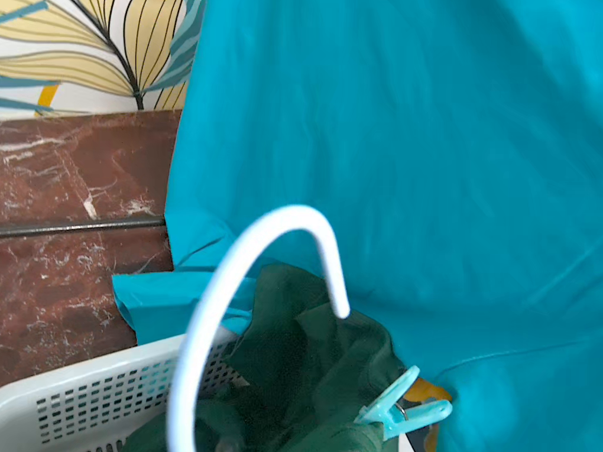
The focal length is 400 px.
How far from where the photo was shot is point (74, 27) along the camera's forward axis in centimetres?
46.1

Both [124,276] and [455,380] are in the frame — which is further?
[124,276]

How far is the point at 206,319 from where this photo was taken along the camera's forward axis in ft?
0.256

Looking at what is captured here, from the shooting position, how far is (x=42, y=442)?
299mm

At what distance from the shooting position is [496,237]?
239mm

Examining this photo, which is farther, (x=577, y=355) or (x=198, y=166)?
(x=198, y=166)

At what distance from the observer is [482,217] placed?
24.1cm

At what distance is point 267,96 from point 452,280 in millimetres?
187

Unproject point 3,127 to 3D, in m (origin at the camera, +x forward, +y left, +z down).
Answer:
(0.458, 0.398, -0.125)

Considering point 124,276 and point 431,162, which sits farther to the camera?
point 124,276

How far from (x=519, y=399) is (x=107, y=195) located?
0.460 m

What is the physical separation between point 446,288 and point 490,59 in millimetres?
122

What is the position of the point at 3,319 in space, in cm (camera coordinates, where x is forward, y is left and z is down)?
(34.7, 30.3, 9.1)

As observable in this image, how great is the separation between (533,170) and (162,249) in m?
0.394

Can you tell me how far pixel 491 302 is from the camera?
0.815 feet

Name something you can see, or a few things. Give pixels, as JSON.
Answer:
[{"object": "pale hanger", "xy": [192, 368]}, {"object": "teal clothespin", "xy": [402, 418]}]

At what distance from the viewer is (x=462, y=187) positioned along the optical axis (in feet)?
0.801

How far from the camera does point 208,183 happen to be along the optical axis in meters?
0.435
